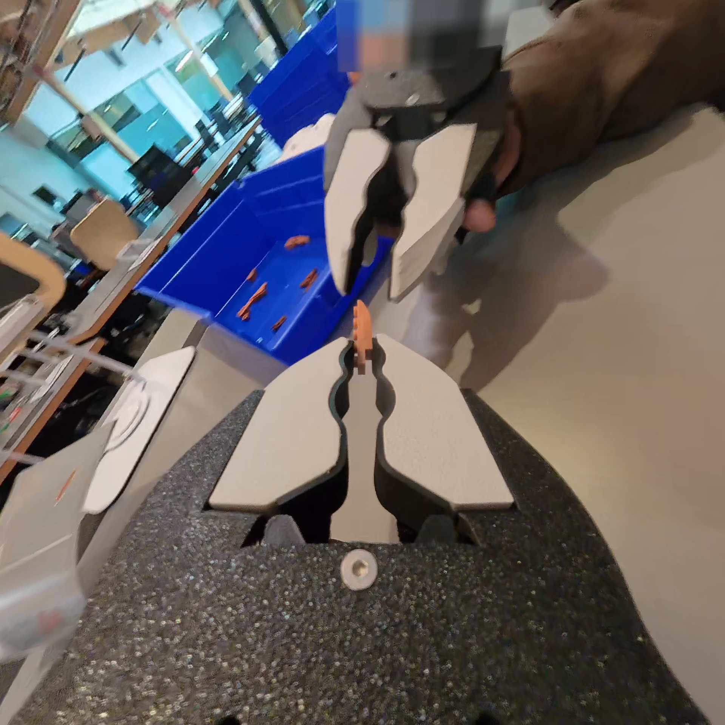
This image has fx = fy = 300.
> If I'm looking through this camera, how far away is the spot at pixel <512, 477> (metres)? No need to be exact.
The camera is 0.07 metres from the spot at pixel <512, 477>.
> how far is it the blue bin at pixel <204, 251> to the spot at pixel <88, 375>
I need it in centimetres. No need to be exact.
They're about 141 centimetres apart.
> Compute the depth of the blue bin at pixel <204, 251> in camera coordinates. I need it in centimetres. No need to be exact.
It's 44 centimetres away.
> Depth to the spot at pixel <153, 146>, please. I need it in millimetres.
It's 2676 millimetres away.
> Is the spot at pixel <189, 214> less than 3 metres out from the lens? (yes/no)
Yes.
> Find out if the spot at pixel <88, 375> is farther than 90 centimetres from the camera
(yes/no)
Yes.
